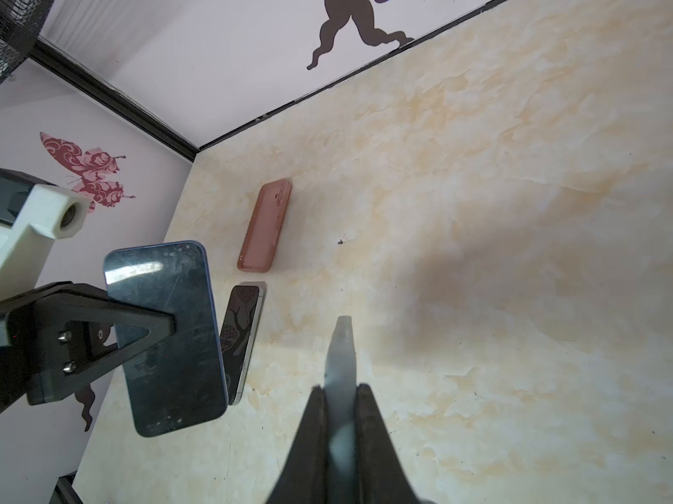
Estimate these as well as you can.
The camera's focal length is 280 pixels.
Prompt: How far away from the viewer does the empty pink case seen at (265, 231) sit in millimeters?
Response: 463

Prompt: Taking depth into account, what's the distance between pixel (190, 167) and the empty pink case seen at (265, 231) in millimeters?
Response: 517

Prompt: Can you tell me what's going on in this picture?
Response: A robotic gripper is holding a dark, phone-like slab over a cream marble-patterned surface where a pink case and another dark-topped, phone-shaped item lie, with butterfly decoration on the pale wall.

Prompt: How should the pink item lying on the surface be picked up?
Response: Grip it gently by its long side edges so it doesn't bend or slip.

